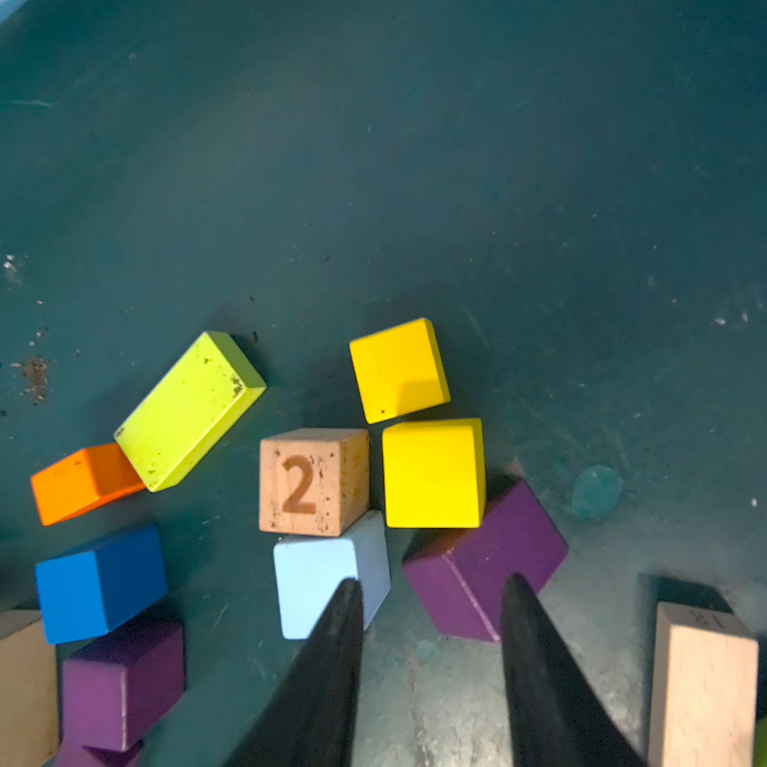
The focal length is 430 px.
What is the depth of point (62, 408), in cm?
20.2
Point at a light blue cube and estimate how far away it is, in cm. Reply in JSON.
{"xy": [321, 571], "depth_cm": 14.1}
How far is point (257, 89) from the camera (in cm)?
18.7
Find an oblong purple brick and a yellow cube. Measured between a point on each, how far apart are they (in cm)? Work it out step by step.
Oblong purple brick: pixel (484, 564), depth ≈ 13.6 cm
Yellow cube: pixel (433, 475), depth ≈ 13.6 cm
Gap in the image plane ≈ 3.1 cm
Depth gap = 13.6 - 13.6 = 0.0 cm
Distance = √(gap in the image plane² + depth gap²) = √(3.1² + 0.0²) = 3.1 cm
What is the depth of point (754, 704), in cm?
12.8
